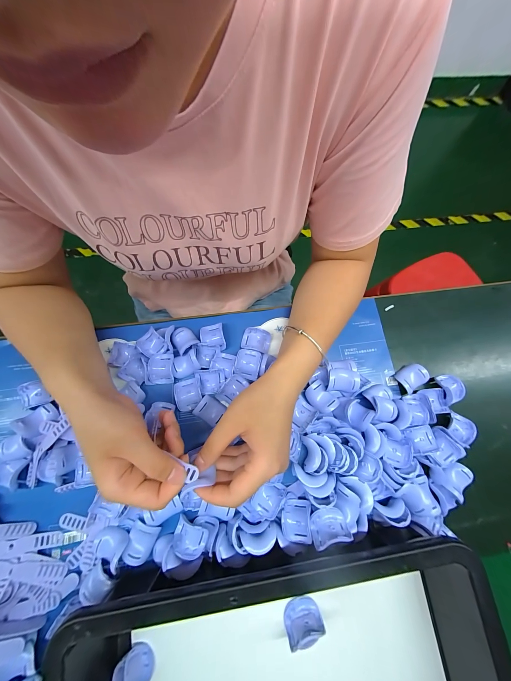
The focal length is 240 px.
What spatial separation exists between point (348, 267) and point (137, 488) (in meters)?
0.308

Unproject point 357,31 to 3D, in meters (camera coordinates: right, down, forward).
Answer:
(0.057, -0.174, 0.133)

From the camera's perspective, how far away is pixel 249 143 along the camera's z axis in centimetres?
17.4

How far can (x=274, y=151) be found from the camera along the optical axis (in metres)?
0.178

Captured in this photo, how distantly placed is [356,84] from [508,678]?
44.2cm

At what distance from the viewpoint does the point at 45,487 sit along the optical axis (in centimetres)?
27.1

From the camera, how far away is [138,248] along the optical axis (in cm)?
23.4

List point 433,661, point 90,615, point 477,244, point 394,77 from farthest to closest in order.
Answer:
point 477,244
point 433,661
point 90,615
point 394,77

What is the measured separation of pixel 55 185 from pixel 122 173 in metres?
0.054

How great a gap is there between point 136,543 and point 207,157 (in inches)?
14.77

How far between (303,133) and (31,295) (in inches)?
12.20

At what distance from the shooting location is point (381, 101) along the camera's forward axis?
158 mm

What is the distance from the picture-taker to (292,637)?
22.9cm

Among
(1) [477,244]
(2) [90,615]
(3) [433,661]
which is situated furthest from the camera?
(1) [477,244]

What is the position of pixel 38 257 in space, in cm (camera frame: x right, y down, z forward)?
(-23.2, -8.9, 25.2)

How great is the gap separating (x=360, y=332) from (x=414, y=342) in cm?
8.0

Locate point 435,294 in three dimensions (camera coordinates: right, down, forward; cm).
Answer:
(26.8, -6.9, 35.2)

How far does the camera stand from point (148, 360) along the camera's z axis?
0.976ft

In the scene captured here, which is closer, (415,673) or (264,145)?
(264,145)

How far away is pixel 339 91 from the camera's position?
0.153 metres

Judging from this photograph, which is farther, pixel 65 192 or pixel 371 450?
pixel 371 450

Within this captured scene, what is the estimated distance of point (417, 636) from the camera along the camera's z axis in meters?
0.247

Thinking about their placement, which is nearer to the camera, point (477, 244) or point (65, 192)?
point (65, 192)
